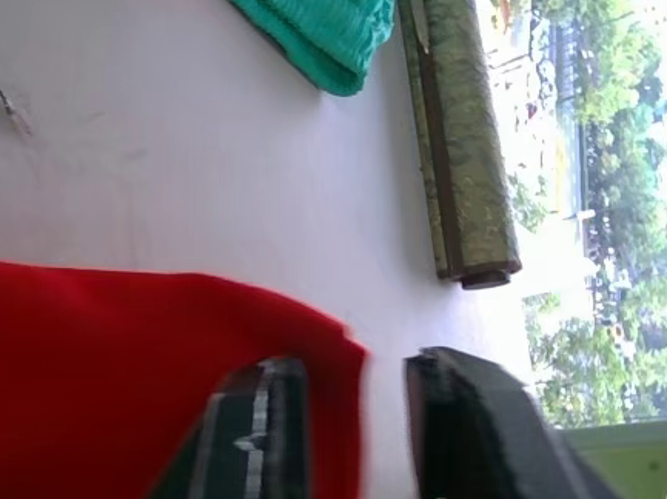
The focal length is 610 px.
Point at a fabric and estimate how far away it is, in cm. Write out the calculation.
Location: (475, 244)
Edge pixels: (416, 127), (494, 114)
Span in the image = sqrt((494 - 416)^2 + (127 - 114)^2) = 79 px
Real span: about 5.1 cm
Distance from the camera = focal length * real span / span in the image = 610 * 5.1 / 79 = 39.4 cm
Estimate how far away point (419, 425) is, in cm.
8.6
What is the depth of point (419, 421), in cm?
8.6
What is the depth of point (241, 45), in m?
0.239
